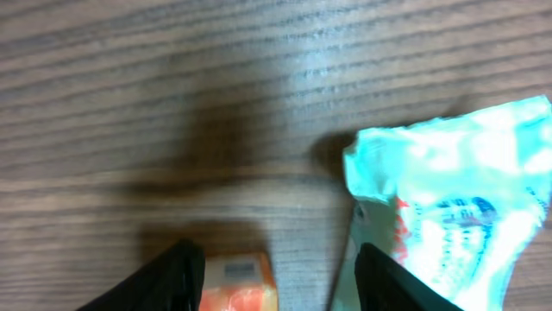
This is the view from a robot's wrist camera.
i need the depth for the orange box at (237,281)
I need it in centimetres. The orange box at (237,281) has a depth from the camera of 10.6 centimetres.
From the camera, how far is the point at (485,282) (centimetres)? Measured from the camera, the point at (485,282) is 9.6 centimetres away.
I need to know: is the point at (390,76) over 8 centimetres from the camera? Yes.
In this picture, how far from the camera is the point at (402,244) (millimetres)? The point at (402,244) appears at a camera distance of 84 millimetres.
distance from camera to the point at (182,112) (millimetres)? The z-distance from the camera to the point at (182,112) is 111 millimetres.
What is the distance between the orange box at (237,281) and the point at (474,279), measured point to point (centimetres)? The distance from the orange box at (237,281) to the point at (474,279) is 8.3 centimetres.
